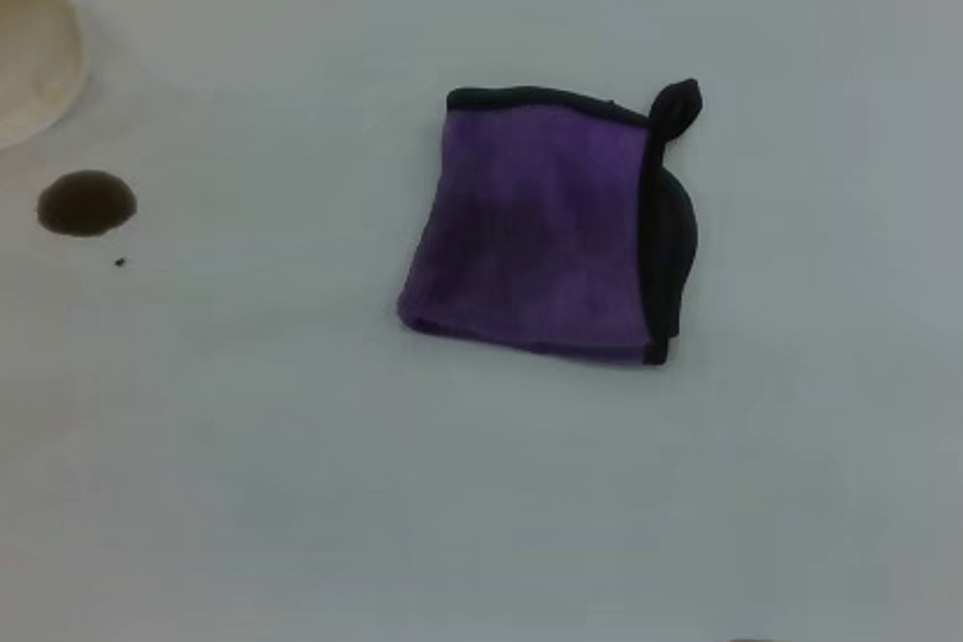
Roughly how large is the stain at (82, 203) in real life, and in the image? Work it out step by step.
Real span ≈ 4.1 cm
Edge pixels: (38, 203), (136, 203)
Span in the image = 136 - 38 = 98 px
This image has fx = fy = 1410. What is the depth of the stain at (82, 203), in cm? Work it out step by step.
Distance from the camera = focal length · real span / span in the image = 1410 · 4.1 / 98 = 59.0 cm
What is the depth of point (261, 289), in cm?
57.2
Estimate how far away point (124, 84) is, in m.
0.629
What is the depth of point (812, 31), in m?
0.644
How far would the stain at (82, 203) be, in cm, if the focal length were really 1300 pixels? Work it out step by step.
Distance from the camera = focal length · real span / span in the image = 1300 · 4.1 / 98 = 54.4 cm
